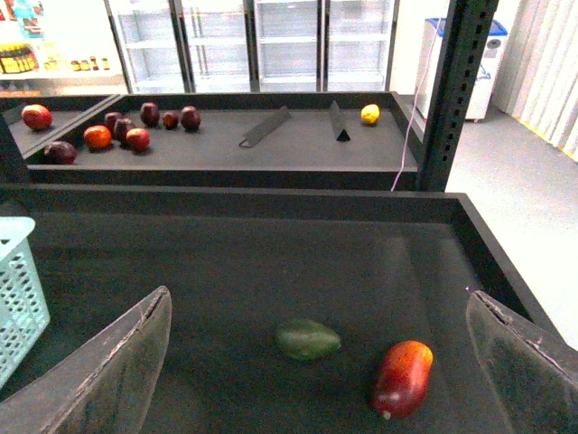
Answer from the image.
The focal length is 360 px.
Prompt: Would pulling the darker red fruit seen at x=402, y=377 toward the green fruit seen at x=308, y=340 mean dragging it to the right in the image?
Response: no

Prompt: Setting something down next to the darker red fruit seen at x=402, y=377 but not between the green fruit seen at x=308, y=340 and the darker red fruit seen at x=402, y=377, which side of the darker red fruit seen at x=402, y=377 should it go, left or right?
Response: right

